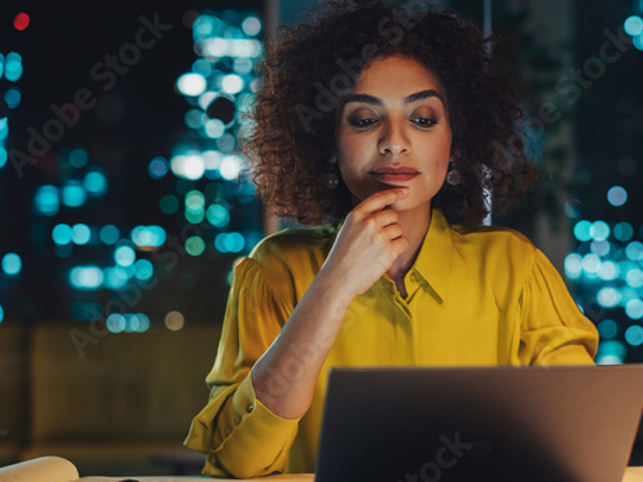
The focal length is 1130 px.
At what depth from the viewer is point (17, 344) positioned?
3.62 meters

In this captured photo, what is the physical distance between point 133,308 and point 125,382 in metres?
0.24

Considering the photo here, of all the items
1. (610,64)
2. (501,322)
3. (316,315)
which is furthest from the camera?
(610,64)

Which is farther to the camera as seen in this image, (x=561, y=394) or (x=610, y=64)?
(x=610, y=64)

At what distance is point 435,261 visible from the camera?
5.98 feet

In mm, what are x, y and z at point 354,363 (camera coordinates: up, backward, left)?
(-195, -1800, -53)

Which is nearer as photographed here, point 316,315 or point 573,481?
point 573,481

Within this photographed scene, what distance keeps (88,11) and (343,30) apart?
5.98ft

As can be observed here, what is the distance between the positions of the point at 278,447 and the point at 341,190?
2.01 ft

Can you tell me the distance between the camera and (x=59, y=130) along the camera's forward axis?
365 cm

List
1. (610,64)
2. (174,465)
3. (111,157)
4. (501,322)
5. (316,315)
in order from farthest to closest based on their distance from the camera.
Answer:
1. (610,64)
2. (111,157)
3. (174,465)
4. (501,322)
5. (316,315)

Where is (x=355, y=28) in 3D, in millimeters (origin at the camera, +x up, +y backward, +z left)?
(376, -2011, -62)

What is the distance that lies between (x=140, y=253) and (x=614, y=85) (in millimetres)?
2067

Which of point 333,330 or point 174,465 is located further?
point 174,465

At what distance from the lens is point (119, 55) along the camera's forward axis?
368cm

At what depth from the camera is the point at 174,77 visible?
12.3ft

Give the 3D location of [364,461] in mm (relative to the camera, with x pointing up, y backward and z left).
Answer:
(-226, -1155, -44)

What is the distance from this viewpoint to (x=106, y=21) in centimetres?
365

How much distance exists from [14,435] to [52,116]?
3.26ft

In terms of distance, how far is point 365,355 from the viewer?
70.8 inches

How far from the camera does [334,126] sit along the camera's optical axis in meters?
1.95

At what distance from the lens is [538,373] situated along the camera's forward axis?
1112 mm

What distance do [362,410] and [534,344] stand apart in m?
0.79
